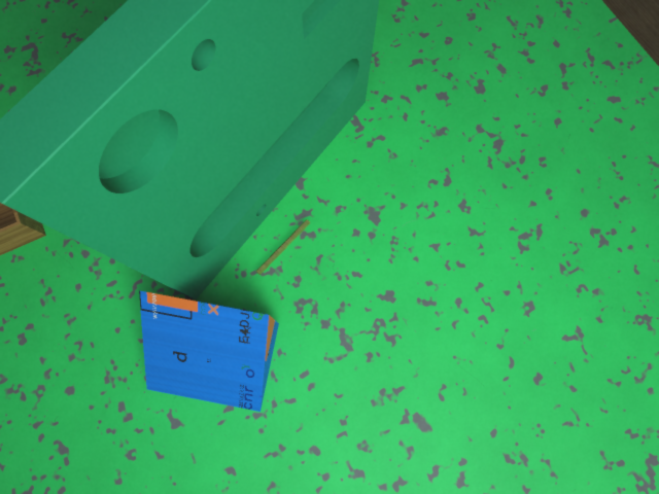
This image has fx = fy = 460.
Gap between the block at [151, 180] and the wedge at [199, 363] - 6 millimeters
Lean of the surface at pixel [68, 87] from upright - 90°
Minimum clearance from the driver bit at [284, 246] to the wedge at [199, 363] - 34 millimeters
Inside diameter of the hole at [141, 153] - 40 millimeters
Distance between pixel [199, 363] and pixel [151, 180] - 160 millimeters
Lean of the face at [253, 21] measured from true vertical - 0°
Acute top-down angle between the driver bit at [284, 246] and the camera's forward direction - 42°
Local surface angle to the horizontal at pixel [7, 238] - 90°
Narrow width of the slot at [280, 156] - 46 millimeters
